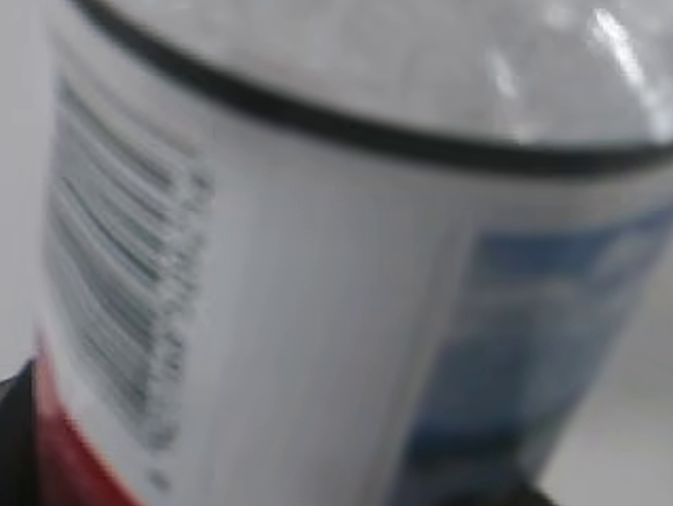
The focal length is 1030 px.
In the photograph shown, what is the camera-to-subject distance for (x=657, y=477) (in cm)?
26.2

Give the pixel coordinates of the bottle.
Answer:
(385, 159)

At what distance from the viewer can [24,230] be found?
12.12 inches

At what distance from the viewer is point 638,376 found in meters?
0.256

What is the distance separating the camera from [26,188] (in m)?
0.308
